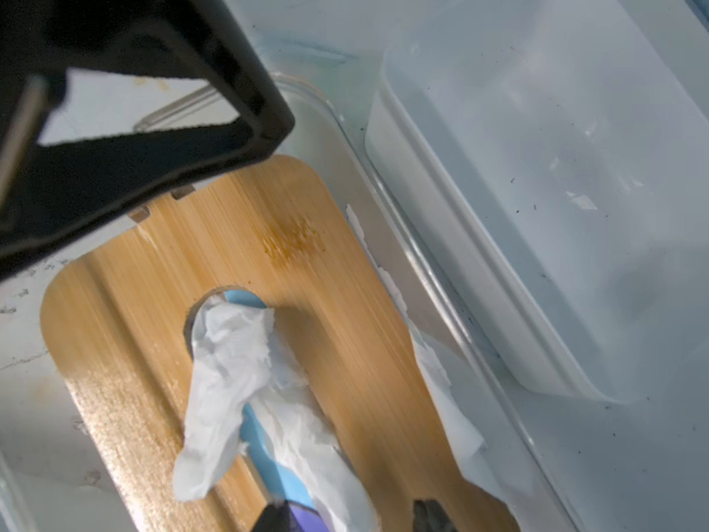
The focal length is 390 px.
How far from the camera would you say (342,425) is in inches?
5.10

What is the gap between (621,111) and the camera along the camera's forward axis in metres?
0.255

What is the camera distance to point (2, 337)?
0.188 m

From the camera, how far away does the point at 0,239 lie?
0.065 m

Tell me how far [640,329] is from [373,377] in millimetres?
200

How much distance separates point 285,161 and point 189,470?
0.333 ft

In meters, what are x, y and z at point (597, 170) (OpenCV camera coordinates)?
(0.160, -0.058, 0.267)

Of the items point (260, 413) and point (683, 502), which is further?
point (683, 502)

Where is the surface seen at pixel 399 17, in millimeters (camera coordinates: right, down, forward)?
(30, -154, 274)

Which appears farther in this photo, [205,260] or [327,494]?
[205,260]

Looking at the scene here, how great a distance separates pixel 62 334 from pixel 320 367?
0.279ft

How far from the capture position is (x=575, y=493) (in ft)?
0.698

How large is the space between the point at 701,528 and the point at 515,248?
0.593 ft

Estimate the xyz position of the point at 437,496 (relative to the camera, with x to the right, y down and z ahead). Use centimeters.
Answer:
(2.9, 7.5, 13.1)

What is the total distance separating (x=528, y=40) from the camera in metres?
0.270

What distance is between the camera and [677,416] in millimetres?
232

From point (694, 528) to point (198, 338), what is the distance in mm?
288

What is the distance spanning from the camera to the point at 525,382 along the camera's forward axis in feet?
0.725

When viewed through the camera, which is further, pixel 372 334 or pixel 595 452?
pixel 595 452

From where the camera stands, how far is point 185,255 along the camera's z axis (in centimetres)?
13.2

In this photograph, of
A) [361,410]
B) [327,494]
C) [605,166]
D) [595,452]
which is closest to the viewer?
[327,494]

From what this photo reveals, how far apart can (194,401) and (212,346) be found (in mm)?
16

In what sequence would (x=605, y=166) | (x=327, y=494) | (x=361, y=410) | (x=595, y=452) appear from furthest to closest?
(x=605, y=166), (x=595, y=452), (x=361, y=410), (x=327, y=494)
